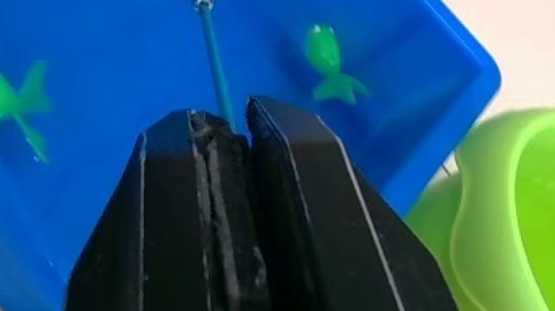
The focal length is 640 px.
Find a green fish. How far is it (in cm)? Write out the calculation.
Position in the image: (326, 59)
Edges: (307, 32), (346, 103)
Size in the image = √((346 - 307)² + (103 - 32)²) = 81 px
Actual size ≈ 3.7 cm
Distance from the camera = focal length × actual size / size in the image = 640 × 3.7 / 81 = 29.2 cm
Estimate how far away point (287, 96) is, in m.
0.292
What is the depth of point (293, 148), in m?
0.073
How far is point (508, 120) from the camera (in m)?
0.230
